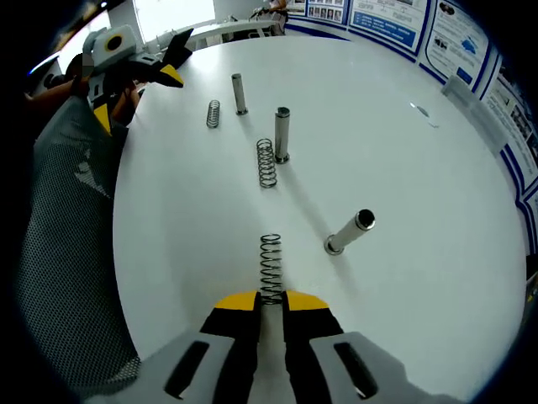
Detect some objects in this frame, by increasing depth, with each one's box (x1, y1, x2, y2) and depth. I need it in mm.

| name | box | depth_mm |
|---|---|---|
| metal cylindrical rod | [324, 210, 375, 255] | 82 |
| metal cylindrical rod | [275, 107, 290, 164] | 120 |
| white table | [113, 37, 525, 400] | 149 |
| metal cylindrical rod | [231, 73, 248, 115] | 203 |

